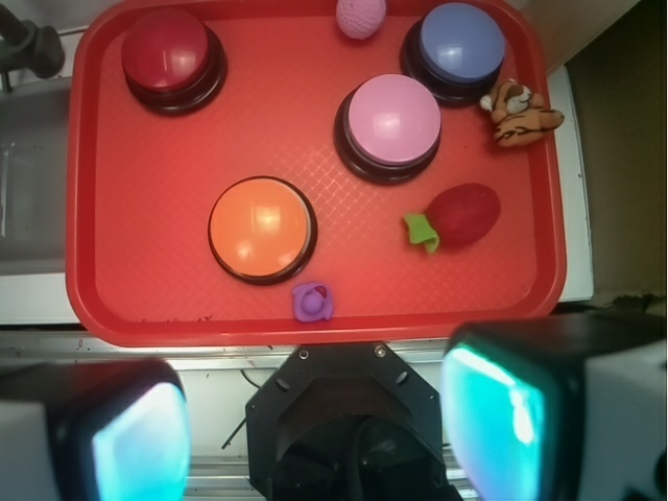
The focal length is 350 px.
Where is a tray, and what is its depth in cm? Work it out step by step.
Location: (104, 313)
Opposite edges: (68, 173), (557, 173)
Apparent size = 557 − 68 = 489 px
Real size ≈ 40.8 cm
Distance from the camera = focal length × real size / apparent size = 350 × 40.8 / 489 = 29.2 cm
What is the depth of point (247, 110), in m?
0.29
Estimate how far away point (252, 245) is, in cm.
25.0
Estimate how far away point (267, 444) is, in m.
0.25
